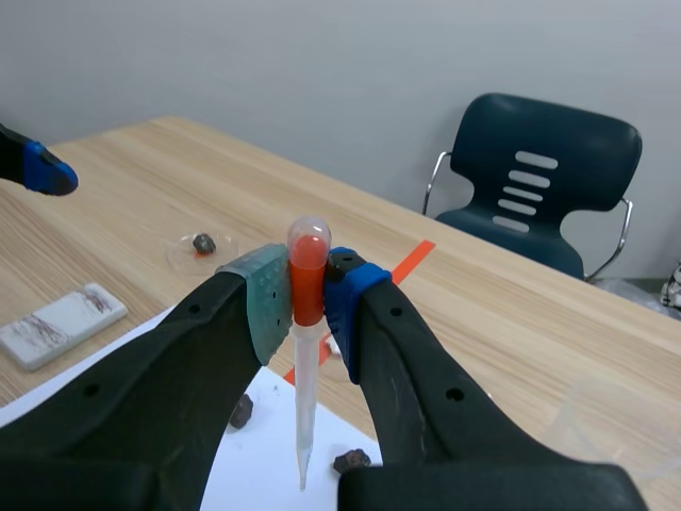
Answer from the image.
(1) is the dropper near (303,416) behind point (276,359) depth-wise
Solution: no
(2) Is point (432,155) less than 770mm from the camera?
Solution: no
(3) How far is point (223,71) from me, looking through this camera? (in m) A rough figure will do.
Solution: 1.14m
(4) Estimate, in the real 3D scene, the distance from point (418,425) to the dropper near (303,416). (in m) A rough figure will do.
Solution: 0.09m
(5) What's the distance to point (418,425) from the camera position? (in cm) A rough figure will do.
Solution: 6cm
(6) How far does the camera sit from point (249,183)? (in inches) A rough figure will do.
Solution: 28in
